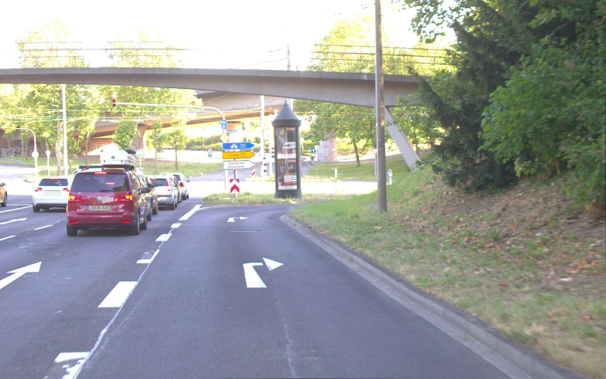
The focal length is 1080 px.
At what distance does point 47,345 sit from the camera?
375 inches

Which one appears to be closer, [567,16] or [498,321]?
[498,321]

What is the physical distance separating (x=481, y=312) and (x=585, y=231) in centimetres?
608

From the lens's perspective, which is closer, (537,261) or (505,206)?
(537,261)

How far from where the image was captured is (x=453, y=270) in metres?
14.4

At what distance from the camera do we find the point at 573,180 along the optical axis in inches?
762

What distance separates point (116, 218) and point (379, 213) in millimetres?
7463

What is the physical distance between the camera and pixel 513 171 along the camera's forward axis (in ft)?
77.8

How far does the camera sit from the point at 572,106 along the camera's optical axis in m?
18.7

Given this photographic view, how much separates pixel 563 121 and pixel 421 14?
12895 mm

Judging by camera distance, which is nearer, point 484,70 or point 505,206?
point 505,206

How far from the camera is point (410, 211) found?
27.5m

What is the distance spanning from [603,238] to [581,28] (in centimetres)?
874

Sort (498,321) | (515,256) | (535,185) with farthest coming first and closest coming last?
(535,185), (515,256), (498,321)

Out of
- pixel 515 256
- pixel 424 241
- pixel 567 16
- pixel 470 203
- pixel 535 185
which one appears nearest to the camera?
pixel 515 256

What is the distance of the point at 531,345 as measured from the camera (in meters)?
8.54

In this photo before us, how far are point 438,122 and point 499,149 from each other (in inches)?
137

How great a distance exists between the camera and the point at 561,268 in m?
13.5

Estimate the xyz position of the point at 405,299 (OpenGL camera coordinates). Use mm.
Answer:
(1264, -1366, -13087)

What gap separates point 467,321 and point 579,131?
29.2 feet

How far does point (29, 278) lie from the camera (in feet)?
51.7

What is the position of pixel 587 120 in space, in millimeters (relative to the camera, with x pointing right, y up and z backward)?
(4818, 1084, -18177)

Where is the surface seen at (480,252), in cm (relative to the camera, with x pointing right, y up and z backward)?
(279, -103, -1682)
